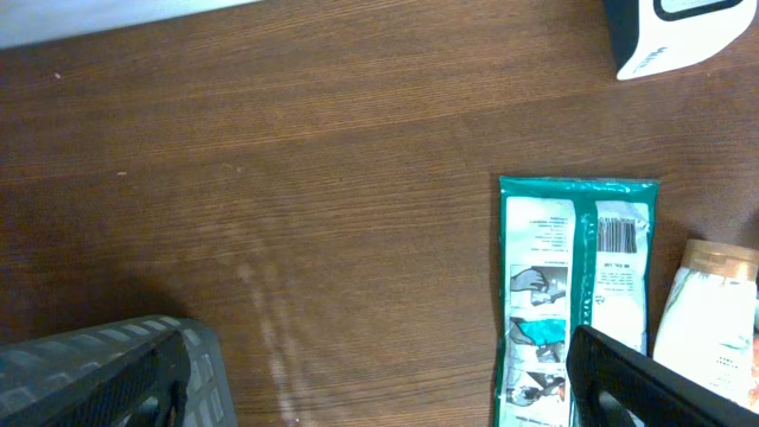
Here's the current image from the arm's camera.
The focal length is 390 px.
Prompt: How far forward until the jaws are level with the bottle at pixel (x=705, y=338) in centimetres? Digits only.
Response: 17.0

Prompt: Compute the lateral displacement of the bottle at pixel (x=705, y=338) from the center of the fingertips. (in centimetres) Digits only. Positive means right.
Response: 27.1

Prompt: What side-to-side motion aligns the claw with the barcode at pixel (x=614, y=227) in centimetres? Digits only. Use signs: + is right.
Response: 21.1

Prompt: Should the hand be moved left or right to match up with the green packet at pixel (x=575, y=221)?
Response: right

Prompt: In the approach direction, what's the distance between the fingertips and the barcode at pixel (x=614, y=227) in centimetres? Digits only.
Response: 23.4

